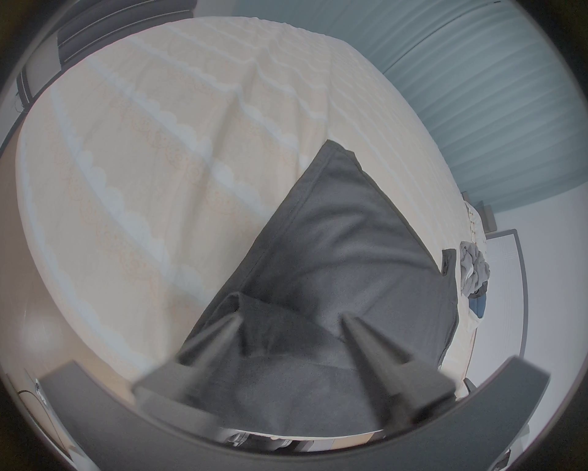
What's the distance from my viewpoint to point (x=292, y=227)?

Along the camera's viewing axis, point (x=292, y=227) is 12.9cm out.

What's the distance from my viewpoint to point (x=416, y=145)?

Along the camera's viewing axis, point (x=416, y=145) is 39.6cm out.

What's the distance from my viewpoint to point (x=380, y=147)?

Along the camera's viewing axis, point (x=380, y=147) is 24.8cm out.

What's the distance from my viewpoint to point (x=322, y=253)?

Along the camera's viewing axis, point (x=322, y=253) is 13.6cm out.

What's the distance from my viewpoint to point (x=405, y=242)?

Along the camera's viewing axis, point (x=405, y=242) is 20.9cm out.

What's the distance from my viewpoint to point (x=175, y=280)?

Along the camera's viewing axis, point (x=175, y=280) is 8.9cm out.

